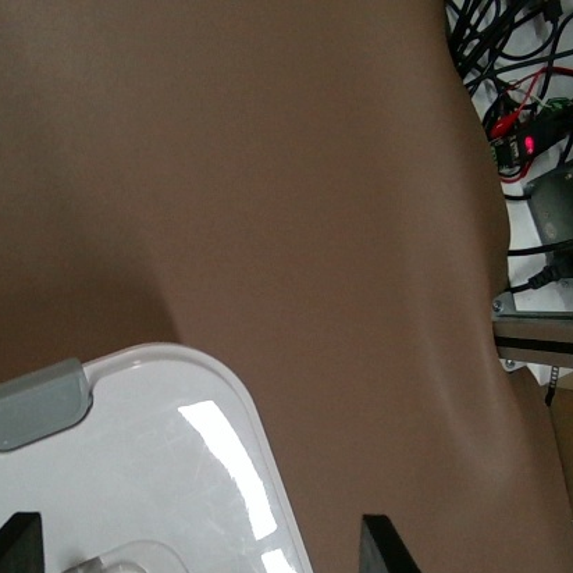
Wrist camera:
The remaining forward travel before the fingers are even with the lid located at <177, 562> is 147 mm.
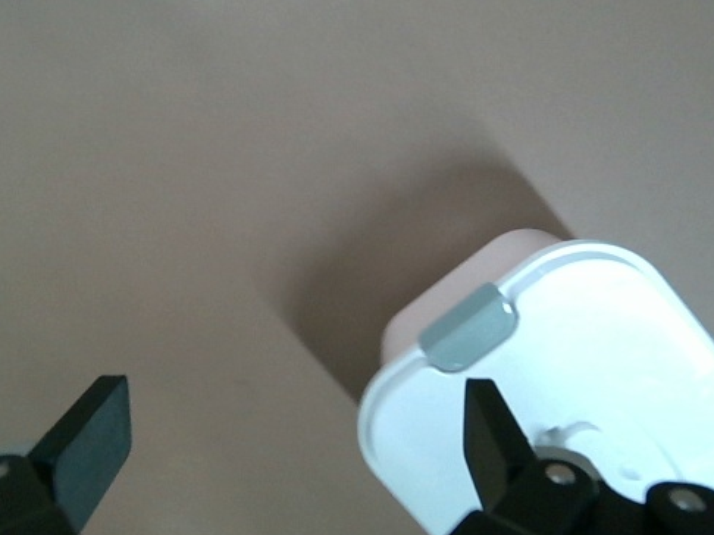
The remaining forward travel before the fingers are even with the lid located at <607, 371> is 212 mm.
